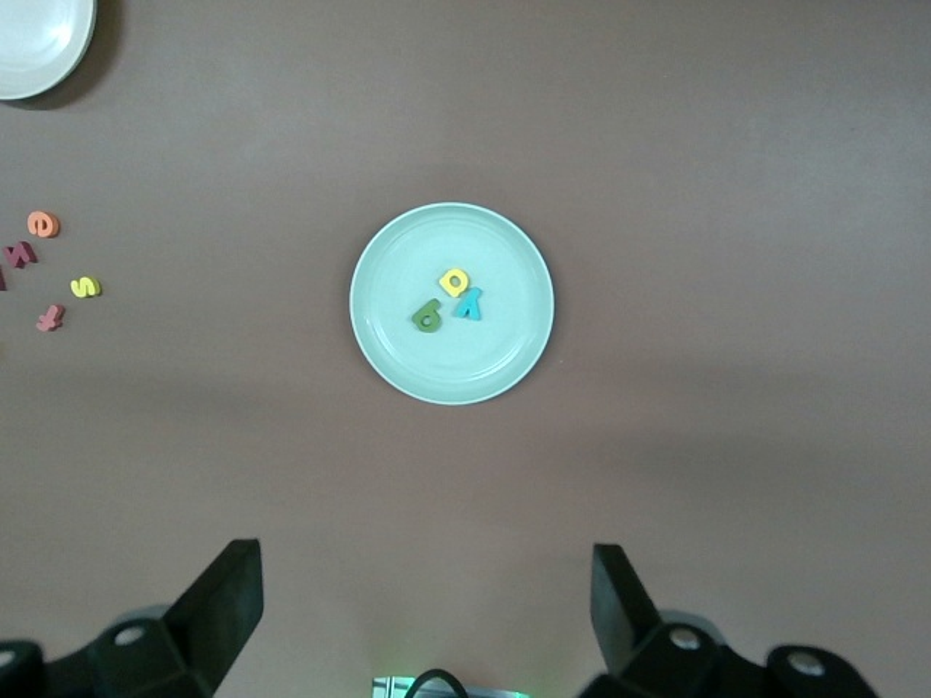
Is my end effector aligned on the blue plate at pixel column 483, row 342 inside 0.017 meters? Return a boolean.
false
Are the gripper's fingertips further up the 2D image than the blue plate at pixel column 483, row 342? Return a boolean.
false
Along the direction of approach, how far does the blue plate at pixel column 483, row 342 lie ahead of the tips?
~16.4 inches
